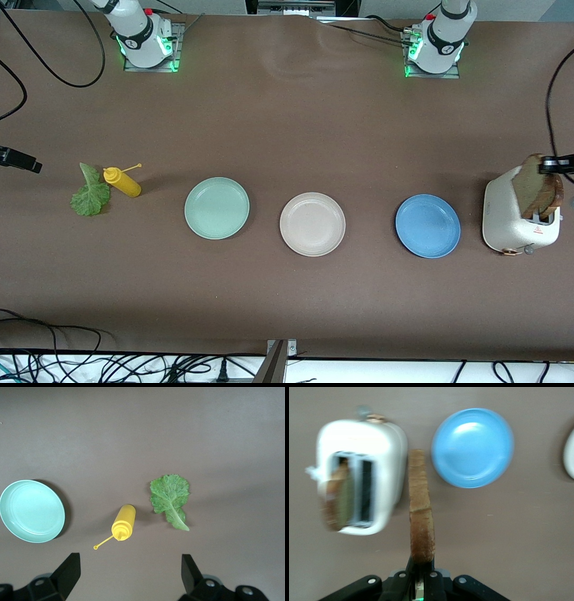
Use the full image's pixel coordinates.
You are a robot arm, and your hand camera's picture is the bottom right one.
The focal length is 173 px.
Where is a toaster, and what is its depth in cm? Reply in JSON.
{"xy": [387, 467], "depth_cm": 31.2}
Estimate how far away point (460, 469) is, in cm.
47.1
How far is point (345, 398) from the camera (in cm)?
40.3
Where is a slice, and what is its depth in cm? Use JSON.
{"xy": [421, 516], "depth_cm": 12.2}
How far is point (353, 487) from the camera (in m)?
0.321
